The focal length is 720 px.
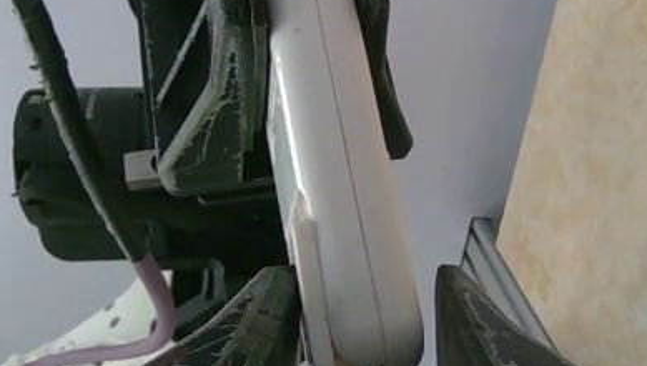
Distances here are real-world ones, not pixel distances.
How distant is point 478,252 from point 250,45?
628 millimetres

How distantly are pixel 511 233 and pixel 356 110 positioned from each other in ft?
1.840

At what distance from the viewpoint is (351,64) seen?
126 mm

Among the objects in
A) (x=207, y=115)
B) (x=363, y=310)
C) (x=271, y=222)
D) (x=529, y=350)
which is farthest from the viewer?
(x=271, y=222)

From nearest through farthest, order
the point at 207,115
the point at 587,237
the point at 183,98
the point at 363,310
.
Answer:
the point at 363,310, the point at 207,115, the point at 183,98, the point at 587,237

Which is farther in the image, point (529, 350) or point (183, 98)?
point (183, 98)

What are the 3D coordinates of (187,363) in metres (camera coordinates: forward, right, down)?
(0.094, -0.017, 0.023)

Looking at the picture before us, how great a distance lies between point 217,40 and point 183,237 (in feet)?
0.590

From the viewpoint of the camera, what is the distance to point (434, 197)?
28.83 inches

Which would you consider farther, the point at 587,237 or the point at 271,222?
the point at 587,237

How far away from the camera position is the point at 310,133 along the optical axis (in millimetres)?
124

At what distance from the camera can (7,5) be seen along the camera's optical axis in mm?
609

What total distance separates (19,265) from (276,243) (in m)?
0.496

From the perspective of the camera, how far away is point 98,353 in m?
0.356

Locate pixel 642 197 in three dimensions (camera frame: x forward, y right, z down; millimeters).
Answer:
(449, 207, 9)

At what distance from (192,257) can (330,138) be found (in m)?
0.192

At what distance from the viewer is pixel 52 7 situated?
614mm

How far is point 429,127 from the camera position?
0.698 meters

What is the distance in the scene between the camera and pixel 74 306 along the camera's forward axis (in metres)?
0.748

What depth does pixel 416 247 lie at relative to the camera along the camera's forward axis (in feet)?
2.492

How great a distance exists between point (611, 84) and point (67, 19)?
1.446 ft

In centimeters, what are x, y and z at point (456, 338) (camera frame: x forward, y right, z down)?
(10.5, 2.0, 2.3)

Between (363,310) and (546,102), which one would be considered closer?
(363,310)
